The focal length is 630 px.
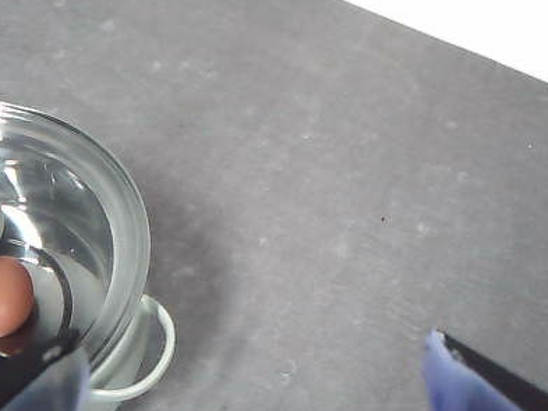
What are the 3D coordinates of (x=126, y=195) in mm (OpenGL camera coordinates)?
(-99, 7, -418)

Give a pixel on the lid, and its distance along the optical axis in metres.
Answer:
(67, 212), 0.473 metres

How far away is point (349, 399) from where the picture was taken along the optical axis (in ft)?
1.659

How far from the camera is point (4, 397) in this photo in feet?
0.307

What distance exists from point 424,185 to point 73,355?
0.563 m

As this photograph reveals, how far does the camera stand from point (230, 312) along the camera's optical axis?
0.533m

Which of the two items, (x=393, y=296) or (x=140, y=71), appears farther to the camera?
(x=140, y=71)

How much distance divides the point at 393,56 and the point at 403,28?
0.056m

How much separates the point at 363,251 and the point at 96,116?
0.974 feet

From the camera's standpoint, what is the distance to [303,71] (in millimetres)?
709

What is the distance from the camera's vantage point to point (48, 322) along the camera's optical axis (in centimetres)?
48.0

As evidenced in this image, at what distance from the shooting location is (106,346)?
369mm

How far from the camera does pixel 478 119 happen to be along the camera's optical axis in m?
0.706

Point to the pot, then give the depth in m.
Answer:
(137, 358), 0.425 m

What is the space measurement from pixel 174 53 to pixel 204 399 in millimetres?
386

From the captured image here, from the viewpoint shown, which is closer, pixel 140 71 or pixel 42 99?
pixel 42 99

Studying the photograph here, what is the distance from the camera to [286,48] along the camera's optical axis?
2.389 feet

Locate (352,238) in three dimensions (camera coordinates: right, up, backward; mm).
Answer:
(74, -32, -593)

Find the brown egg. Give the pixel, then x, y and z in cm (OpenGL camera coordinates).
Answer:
(3,296), at (-18.4, -6.2, -42.4)

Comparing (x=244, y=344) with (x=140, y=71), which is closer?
(x=244, y=344)
